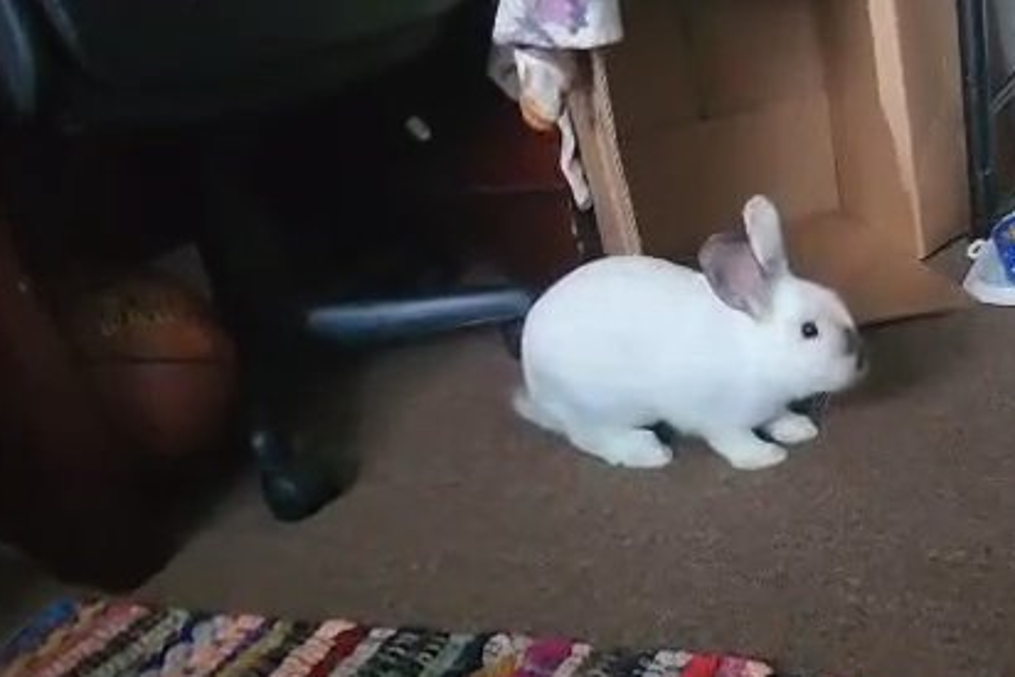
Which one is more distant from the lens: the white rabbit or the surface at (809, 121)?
The surface at (809, 121)
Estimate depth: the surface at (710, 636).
1.68 m
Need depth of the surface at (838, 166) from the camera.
2.37 m
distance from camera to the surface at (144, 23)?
1.71 m
